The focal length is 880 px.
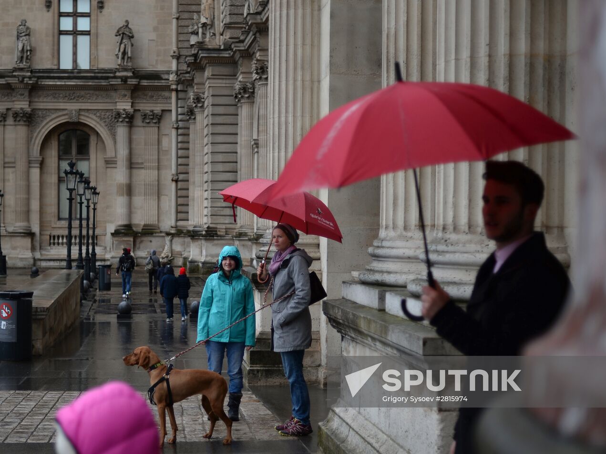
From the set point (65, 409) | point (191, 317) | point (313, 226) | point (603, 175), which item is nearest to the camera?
point (603, 175)

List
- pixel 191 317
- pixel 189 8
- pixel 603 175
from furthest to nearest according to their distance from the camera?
pixel 189 8
pixel 191 317
pixel 603 175

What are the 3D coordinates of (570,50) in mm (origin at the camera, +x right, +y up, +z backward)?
(1636, 1080, -5359)

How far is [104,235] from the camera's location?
48034 mm

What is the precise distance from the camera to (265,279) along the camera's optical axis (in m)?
9.66

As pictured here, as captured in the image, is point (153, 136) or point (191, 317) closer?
point (191, 317)

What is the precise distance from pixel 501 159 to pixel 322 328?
22.1 ft

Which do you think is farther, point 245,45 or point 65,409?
point 245,45

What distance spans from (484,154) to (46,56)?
4872 cm

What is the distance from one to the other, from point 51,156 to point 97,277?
1293 centimetres

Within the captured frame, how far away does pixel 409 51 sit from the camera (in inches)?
263

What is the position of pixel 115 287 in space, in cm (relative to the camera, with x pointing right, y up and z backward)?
(-715, -232, -3344)

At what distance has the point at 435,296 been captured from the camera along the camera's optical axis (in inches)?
128

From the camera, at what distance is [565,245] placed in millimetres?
5394

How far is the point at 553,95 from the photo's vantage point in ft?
17.8

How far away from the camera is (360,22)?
11.6 metres

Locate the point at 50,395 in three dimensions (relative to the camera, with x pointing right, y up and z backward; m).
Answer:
(-3.05, -2.04, -10.60)

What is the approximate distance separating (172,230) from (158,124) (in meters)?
8.96

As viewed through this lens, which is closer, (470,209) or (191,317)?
(470,209)

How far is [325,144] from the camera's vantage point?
3.30 m

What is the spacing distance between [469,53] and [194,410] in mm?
5780

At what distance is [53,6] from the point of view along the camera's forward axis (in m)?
49.0

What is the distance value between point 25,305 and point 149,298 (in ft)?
48.1
